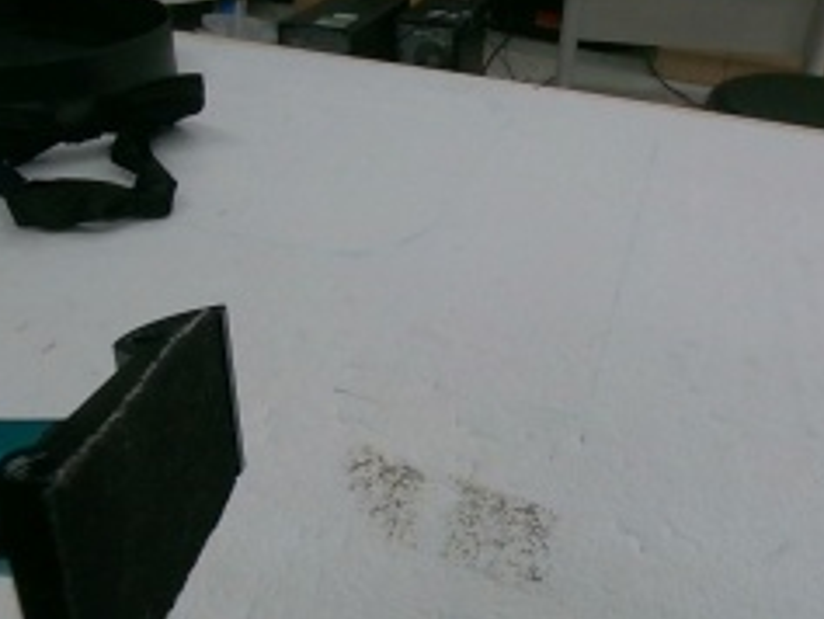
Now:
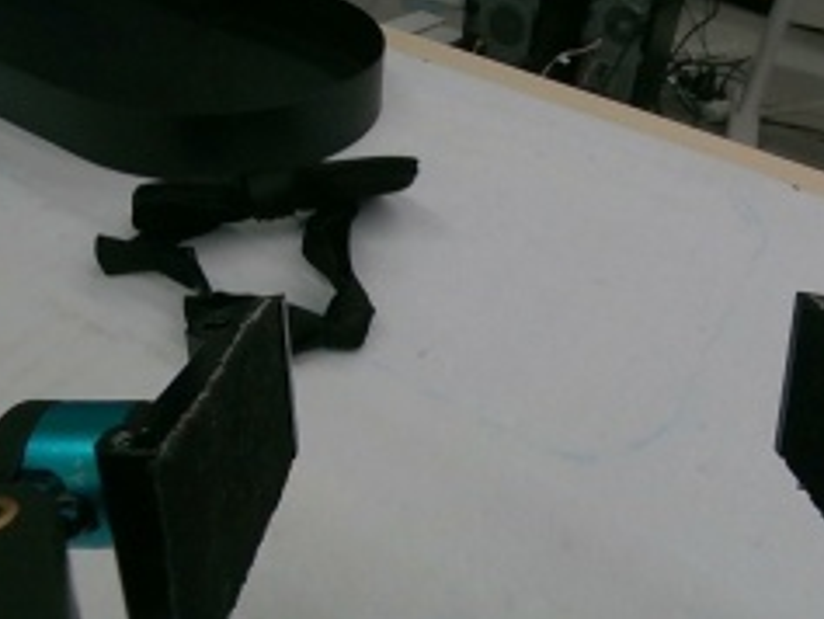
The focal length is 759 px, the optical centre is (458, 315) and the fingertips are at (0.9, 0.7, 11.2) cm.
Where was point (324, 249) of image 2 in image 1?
[129, 147]
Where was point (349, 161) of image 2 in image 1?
[144, 84]
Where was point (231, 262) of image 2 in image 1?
[46, 177]
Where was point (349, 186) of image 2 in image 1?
[146, 102]
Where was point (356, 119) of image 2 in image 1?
[151, 72]
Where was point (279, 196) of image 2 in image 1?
[84, 119]
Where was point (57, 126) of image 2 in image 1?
out of view
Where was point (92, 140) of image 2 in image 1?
out of view
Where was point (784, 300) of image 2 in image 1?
[528, 153]
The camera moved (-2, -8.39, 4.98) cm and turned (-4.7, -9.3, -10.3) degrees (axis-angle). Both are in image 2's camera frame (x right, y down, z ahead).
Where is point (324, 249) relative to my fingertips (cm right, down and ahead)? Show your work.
Match in image 1: (129, 147)
Lens distortion: small
Without the rotation = (129, 147) rotated by (4.7, 9.3, 10.3) degrees = (299, 47)
Parallax in y = 47 - 249 = -202 px
Pixels from centre = 47 - 315 = -268 px
Depth = (focal length * move down - pixels from centre * move ahead) / parallax = (759 * (-8.39) - (-268) * 4.98) / (-202) = (-6368.01 - (-1334.64)) / (-202) = -5033.37 / (-202) = 24.9 cm
Right of the camera = (x - centre x) * depth / focal length = (324 - 458) * 24.9 / 759 = -4.4 cm
Down from the camera = (y - centre y) * depth / focal length = (249 - 315) * 24.9 / 759 = -2.2 cm
Offset = (right, down, depth) - fingertips = (-4.4, -2.2, 24.9) - (0.9, 0.7, 11.2) = (-5.3, -2.9, 13.7) cm
Between the fingers? no
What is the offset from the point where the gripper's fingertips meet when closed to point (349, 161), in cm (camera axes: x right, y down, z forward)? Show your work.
Match in image 1: (144, 84)
Lens distortion: small
Without the rotation = (144, 84) rotated by (4.7, 9.3, 10.3) degrees = (323, -14)
Parallax in y = -14 - 161 = -175 px
Pixels from centre = -14 - 315 = -329 px
Depth = (focal length * move down - pixels from centre * move ahead) / parallax = (759 * (-8.39) - (-329) * 4.98) / (-175) = (-6368.01 - (-1638.42)) / (-175) = -4729.59 / (-175) = 27.0 cm
Right of the camera = (x - centre x) * depth / focal length = (349 - 458) * 27.0 / 759 = -3.9 cm
Down from the camera = (y - centre y) * depth / focal length = (161 - 315) * 27.0 / 759 = -5.5 cm
Offset = (right, down, depth) - fingertips = (-3.9, -5.5, 27.0) - (0.9, 0.7, 11.2) = (-4.8, -6.2, 15.8) cm
Between the fingers? no
